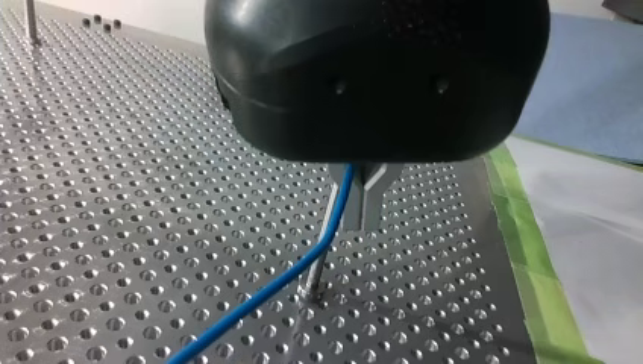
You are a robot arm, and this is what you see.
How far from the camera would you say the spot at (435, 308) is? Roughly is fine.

32 centimetres

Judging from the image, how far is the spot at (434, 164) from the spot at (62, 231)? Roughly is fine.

37 centimetres

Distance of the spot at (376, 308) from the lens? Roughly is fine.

31 centimetres

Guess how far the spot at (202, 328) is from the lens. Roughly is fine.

26 centimetres

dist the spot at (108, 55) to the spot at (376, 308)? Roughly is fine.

47 centimetres

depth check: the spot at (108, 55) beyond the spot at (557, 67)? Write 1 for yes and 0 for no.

0

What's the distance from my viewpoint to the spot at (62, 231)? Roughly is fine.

30 centimetres

